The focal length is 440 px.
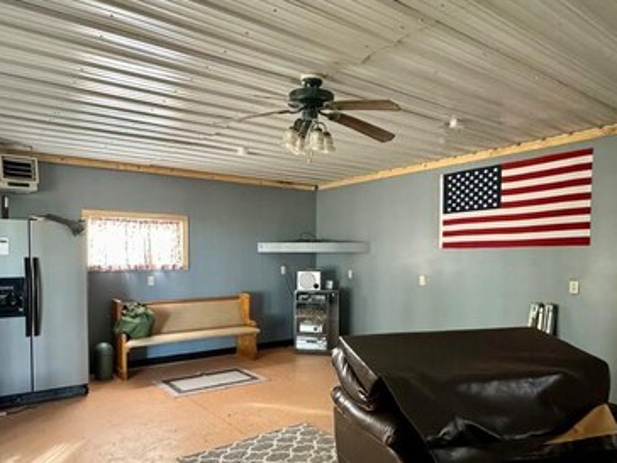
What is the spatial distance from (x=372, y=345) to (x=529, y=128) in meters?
3.09

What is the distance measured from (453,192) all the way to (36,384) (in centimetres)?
509

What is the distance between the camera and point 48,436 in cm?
323

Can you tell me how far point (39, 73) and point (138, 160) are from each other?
2546mm

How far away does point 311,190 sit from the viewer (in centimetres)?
753

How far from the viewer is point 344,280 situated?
7016 millimetres

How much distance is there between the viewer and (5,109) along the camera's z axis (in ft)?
10.9

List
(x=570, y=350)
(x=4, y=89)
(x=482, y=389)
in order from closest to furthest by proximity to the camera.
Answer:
(x=482, y=389), (x=570, y=350), (x=4, y=89)

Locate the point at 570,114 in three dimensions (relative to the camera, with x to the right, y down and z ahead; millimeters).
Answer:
(2121, -934, 4090)

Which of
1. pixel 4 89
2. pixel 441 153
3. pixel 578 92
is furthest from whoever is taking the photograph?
pixel 441 153

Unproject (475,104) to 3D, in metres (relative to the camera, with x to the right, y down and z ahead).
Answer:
(1.24, -0.95, 3.70)

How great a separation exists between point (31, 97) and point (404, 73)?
2607mm

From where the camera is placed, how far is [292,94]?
117 inches

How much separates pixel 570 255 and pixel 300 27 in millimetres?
3666

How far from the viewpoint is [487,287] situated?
5264 mm

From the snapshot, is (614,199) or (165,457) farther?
(614,199)

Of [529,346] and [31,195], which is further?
[31,195]

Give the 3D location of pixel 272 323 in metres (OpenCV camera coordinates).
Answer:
(-0.62, 1.48, 6.91)

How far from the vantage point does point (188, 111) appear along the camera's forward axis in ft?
11.6

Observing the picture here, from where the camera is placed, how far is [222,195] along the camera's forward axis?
21.1 ft

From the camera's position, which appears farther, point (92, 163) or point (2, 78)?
point (92, 163)

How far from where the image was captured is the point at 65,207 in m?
4.99

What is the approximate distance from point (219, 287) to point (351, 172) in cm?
251
